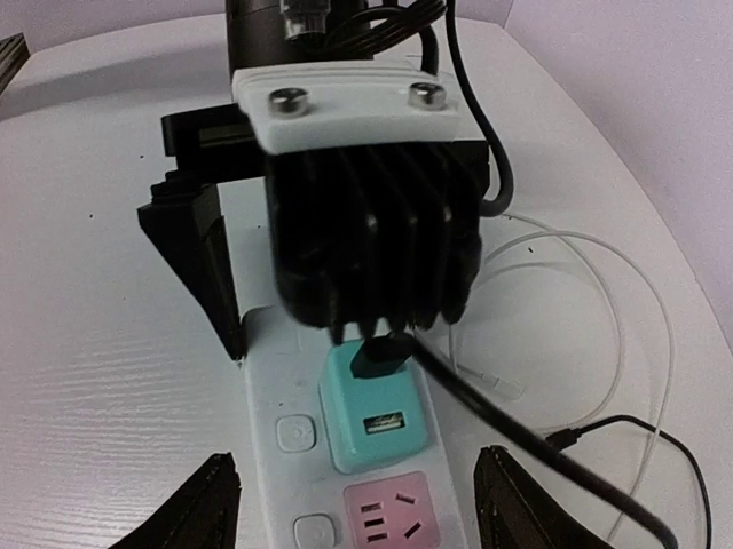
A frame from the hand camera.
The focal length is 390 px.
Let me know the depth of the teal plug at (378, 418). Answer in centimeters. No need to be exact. approx. 11 centimeters
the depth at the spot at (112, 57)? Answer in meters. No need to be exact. approx. 0.35 meters
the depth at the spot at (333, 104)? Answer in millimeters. approx. 64 millimeters
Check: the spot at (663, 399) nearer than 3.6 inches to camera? nope
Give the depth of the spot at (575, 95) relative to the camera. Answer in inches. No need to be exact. approx. 17 inches
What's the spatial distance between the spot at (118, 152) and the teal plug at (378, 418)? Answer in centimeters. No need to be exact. approx. 29 centimeters
